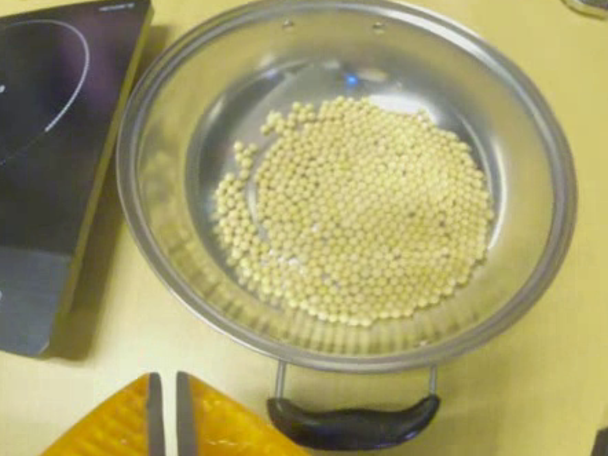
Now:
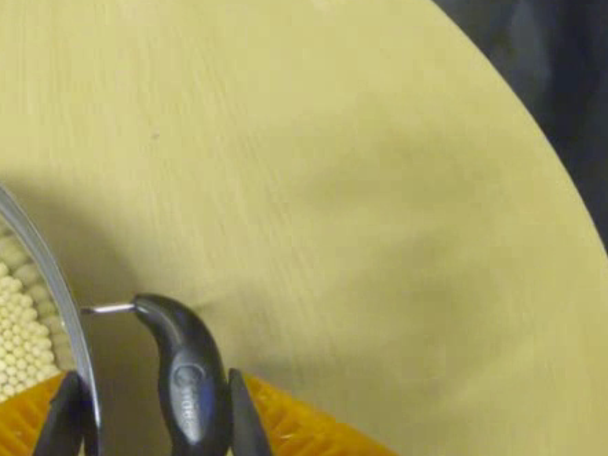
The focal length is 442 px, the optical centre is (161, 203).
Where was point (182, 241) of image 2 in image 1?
hidden
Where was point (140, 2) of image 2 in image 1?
out of view
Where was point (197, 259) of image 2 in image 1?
hidden
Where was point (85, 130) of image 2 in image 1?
hidden
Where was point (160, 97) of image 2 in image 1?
[495, 41]
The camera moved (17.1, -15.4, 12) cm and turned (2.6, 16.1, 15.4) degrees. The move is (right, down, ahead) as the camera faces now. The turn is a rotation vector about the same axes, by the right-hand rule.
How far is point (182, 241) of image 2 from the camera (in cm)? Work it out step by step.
Same point in image 1: hidden, so can't triangulate
Depth ≈ 22.4 cm
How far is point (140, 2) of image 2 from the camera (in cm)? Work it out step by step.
Same point in image 1: out of view, so can't triangulate
Depth ≈ 33.6 cm
